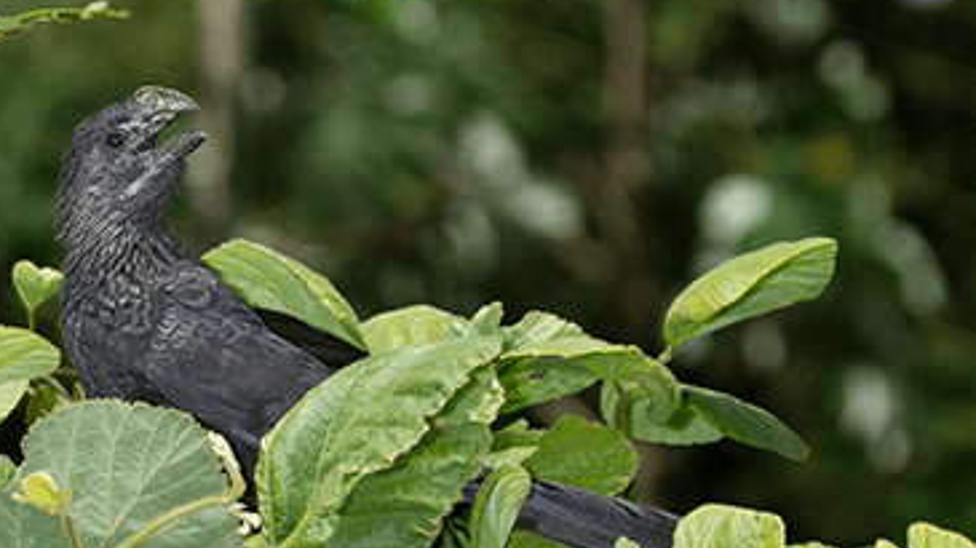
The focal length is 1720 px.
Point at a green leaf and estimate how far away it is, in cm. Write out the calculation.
Position in the image: (359, 423)
Edge pixels: (260, 498), (496, 338)
Size in the image = √((496 - 260)² + (498 - 338)²) = 285 px
Real size ≈ 8.7 cm
Depth = focal length × real size / size in the image = 1720 × 8.7 / 285 = 52.5 cm
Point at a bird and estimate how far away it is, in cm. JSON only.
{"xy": [212, 327], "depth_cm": 66.7}
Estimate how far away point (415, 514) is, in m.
0.52
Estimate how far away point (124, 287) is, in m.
0.69
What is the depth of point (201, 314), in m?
0.68
